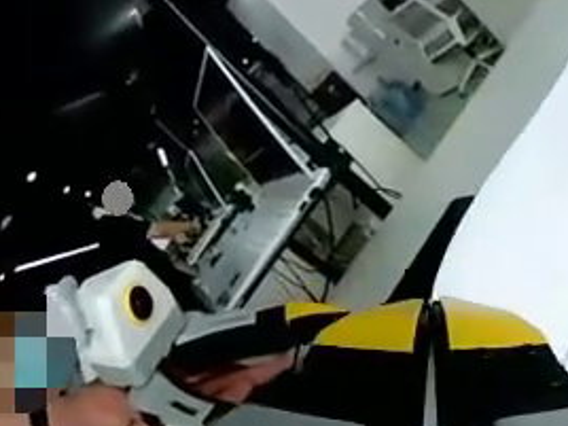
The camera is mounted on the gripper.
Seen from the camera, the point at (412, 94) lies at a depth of 3.950m.
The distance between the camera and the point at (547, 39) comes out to 0.621m.
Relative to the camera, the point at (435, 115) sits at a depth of 3.527m.
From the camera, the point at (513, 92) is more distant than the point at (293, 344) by 0.299m.
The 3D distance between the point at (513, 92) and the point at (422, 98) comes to 3.546m.
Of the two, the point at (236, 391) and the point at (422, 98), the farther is the point at (422, 98).
